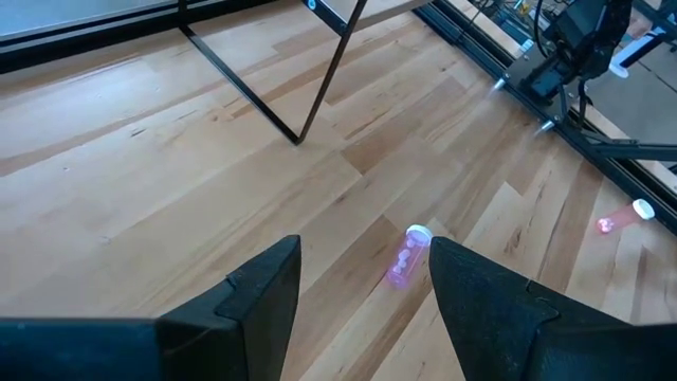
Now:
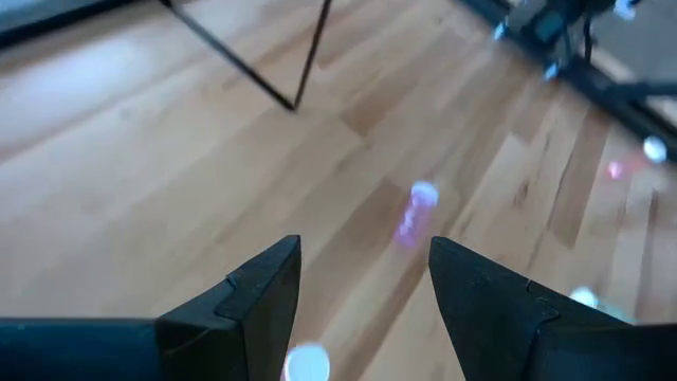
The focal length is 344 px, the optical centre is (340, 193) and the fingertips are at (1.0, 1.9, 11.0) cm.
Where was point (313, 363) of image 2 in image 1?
out of view
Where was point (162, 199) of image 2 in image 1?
[162, 220]
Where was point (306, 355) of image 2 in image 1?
out of view
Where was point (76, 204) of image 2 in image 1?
[80, 219]
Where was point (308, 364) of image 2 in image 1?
out of view
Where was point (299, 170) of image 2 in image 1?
[299, 202]
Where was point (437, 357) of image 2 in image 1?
out of view
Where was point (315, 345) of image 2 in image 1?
out of view
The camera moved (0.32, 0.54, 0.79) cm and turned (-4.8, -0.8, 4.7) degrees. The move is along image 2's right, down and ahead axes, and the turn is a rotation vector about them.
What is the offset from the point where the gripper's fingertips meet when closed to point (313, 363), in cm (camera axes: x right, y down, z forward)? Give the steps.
Same point in image 1: out of view, so can't triangulate
Depth ≈ 20.0 cm
Right of the camera = (x - centre x) × depth / focal length = (313 - 340) × 20.0 / 344 = -1.6 cm
Down from the camera = (y - centre y) × depth / focal length = (363 - 193) × 20.0 / 344 = 9.9 cm
From the fingertips = (right, down, depth) - fingertips = (-1.6, 9.9, 20.0) - (1.0, 1.9, 11.0) = (-2.6, 8.0, 9.0) cm
Between the fingers? no
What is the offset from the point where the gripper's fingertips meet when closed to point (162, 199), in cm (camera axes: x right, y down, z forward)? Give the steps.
Same point in image 1: (162, 220)
Lens distortion: small
Corrected for the turn = (162, 220) rotated by (4.8, 0.8, -4.7) degrees = (170, 205)
Disparity in x = 170 - 162 = 8 px, too small to triangulate
Depth ≈ 27.7 cm
Right of the camera ≈ -14.5 cm
Down from the camera ≈ 0.5 cm
From the fingertips = (right, down, depth) - fingertips = (-14.5, 0.5, 27.7) - (1.0, 1.9, 11.0) = (-15.5, -1.4, 16.7) cm
Between the fingers? no
